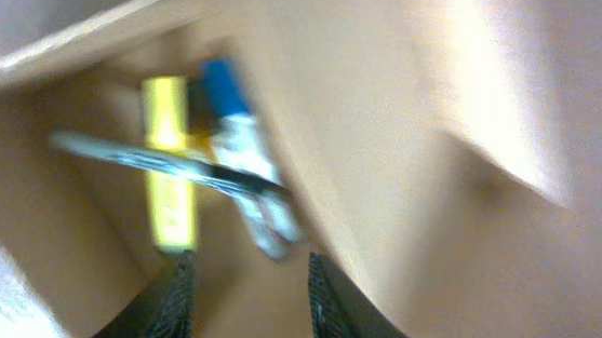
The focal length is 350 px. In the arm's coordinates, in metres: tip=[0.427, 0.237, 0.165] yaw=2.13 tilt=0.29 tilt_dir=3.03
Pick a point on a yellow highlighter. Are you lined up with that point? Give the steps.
Yellow highlighter: pixel (171, 190)
Going straight down, the gripper lands at: (211, 145)
Gap right in the image: about -0.029 m
Gap up in the image: about -0.024 m
Image right, in the arm's axes = (cos(yaw), sin(yaw)) = (cos(2.13), sin(2.13)) = (-0.531, 0.848)
Image up, in the arm's axes = (-sin(yaw), cos(yaw)) = (-0.848, -0.531)
Move = gap right * image right + gap up * image up = -0.029 * (-0.531, 0.848) + (-0.024) * (-0.848, -0.531) = (0.036, -0.012) m
Goal = tip + move = (0.427, 0.237) + (0.036, -0.012) = (0.463, 0.225) m
Distance to move = sqrt(0.036^2 + (-0.012)^2) = 0.038 m
Lined up (within 0.02 m)? 0.038 >= 0.02, so no
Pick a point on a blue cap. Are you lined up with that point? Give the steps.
Blue cap: pixel (221, 80)
Going straight down, the gripper lands at: (211, 145)
Gap right in the image: about 0.007 m
Gap up in the image: about 0.047 m
Image right, in the arm's axes = (cos(yaw), sin(yaw)) = (cos(2.13), sin(2.13)) = (-0.531, 0.848)
Image up, in the arm's axes = (-sin(yaw), cos(yaw)) = (-0.848, -0.531)
Move = gap right * image right + gap up * image up = 0.007 * (-0.531, 0.848) + 0.047 * (-0.848, -0.531) = (-0.044, -0.019) m
Goal = tip + move = (0.427, 0.237) + (-0.044, -0.019) = (0.383, 0.218) m
Distance to move = sqrt((-0.044)^2 + (-0.019)^2) = 0.048 m
Lined up (within 0.02 m)? 0.048 >= 0.02, so no
